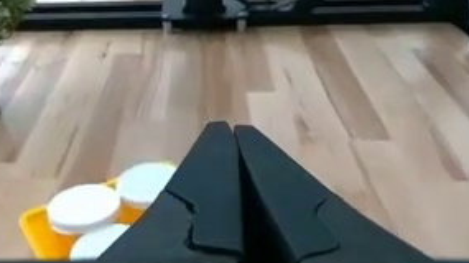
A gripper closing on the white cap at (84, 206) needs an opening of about 4.4 cm.
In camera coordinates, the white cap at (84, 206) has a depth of 32.2 cm.
